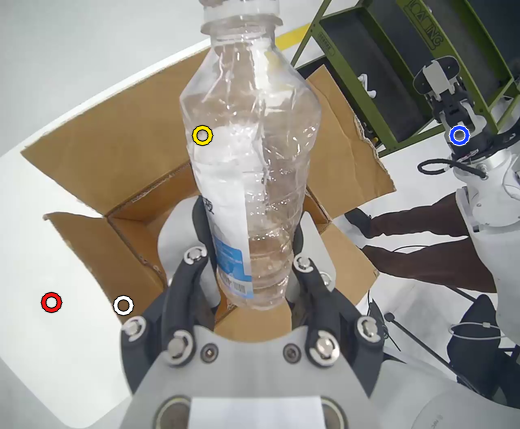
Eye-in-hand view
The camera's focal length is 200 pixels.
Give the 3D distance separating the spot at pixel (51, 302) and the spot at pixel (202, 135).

approximately 55.2 cm

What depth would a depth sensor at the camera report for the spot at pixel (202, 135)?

approximately 7.8 cm

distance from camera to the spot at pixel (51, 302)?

approximately 38.0 cm

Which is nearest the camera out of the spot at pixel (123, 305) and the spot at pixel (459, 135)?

the spot at pixel (123, 305)

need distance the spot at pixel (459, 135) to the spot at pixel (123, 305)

approximately 49.8 cm

